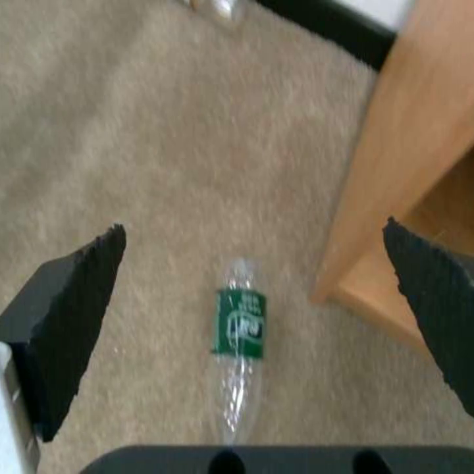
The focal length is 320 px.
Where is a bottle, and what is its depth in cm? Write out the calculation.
Pixel: (240, 318)
Endpoints: (212, 350), (262, 353)
Size in the image = √((262 − 212)² + (353 − 350)²) = 50 px
Real size ≈ 5.6 cm
Distance from the camera = focal length × real size ÷ size in the image = 320 × 5.6 ÷ 50 = 35.8 cm
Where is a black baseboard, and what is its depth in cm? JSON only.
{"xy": [356, 33], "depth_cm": 51.0}
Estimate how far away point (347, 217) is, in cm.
35.9
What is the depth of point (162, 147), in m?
0.48
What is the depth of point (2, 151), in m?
0.44
